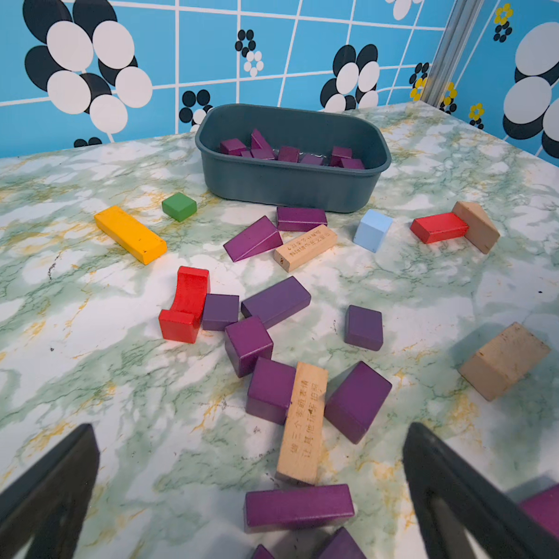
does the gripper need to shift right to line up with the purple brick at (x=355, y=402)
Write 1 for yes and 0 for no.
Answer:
1
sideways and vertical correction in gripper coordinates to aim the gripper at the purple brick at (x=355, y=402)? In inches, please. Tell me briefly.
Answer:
You'd move 3.1 inches right and 3.8 inches down.
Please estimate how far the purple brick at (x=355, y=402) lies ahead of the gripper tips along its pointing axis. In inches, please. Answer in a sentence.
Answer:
Depth-wise, along the approach, the purple brick at (x=355, y=402) lies in front of the fingers by 3.7 inches.
